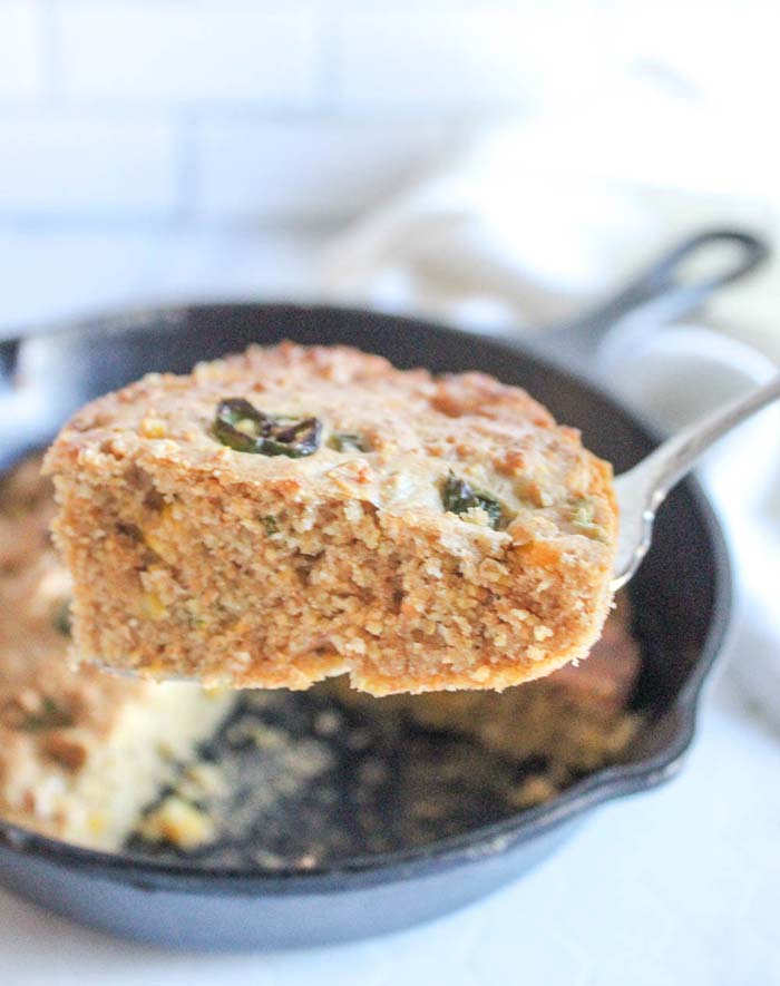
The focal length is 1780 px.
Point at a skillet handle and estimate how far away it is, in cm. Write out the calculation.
Location: (661, 290)
Edges: (543, 350), (759, 238)
Apparent size = sqrt((759 - 543)**2 + (350 - 238)**2) = 243 px
True size ~ 8.4 cm
Depth = focal length * true size / apparent size = 1780 * 8.4 / 243 = 61.5 cm
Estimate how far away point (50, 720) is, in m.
0.461
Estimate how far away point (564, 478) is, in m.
0.391
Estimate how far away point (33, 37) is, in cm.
69.5
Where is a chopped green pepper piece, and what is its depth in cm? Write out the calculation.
Location: (264, 430)
Edges: (214, 420), (319, 442)
Apparent size = sqrt((319 - 214)**2 + (442 - 420)**2) = 107 px
True size ~ 2.4 cm
Depth = focal length * true size / apparent size = 1780 * 2.4 / 107 = 39.9 cm
